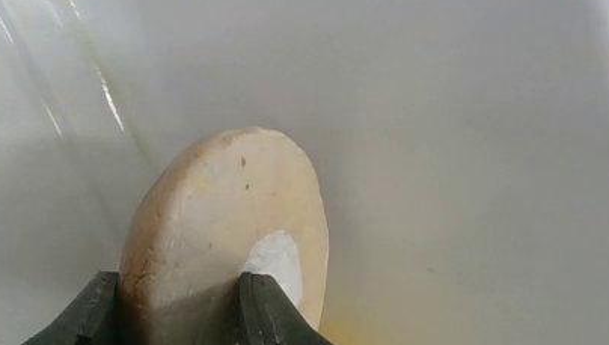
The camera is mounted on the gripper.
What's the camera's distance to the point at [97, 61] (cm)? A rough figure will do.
about 20 centimeters
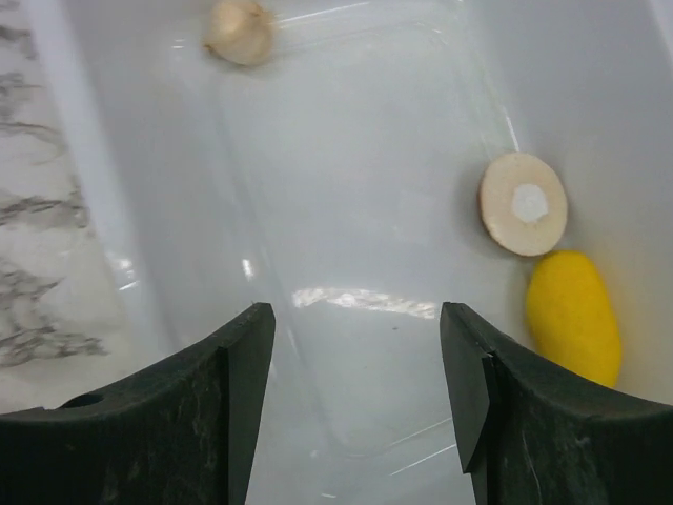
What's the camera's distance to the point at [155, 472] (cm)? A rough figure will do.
about 7 centimeters
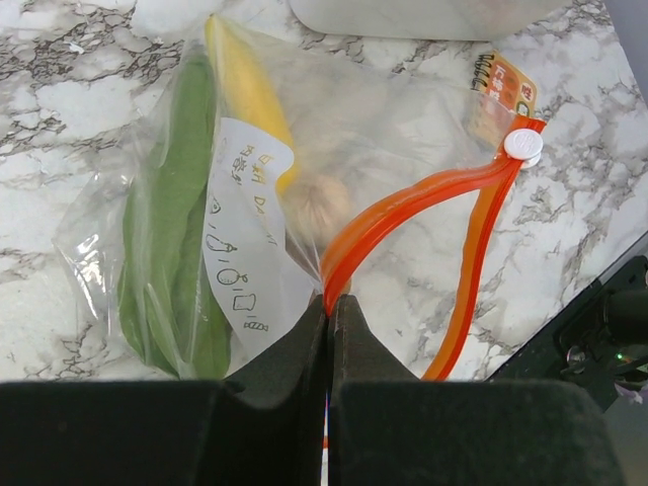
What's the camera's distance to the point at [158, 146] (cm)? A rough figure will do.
about 33 centimeters
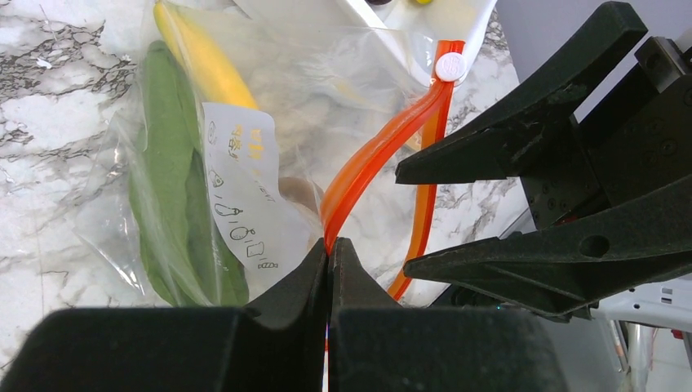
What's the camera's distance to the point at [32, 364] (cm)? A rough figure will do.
about 3 centimeters
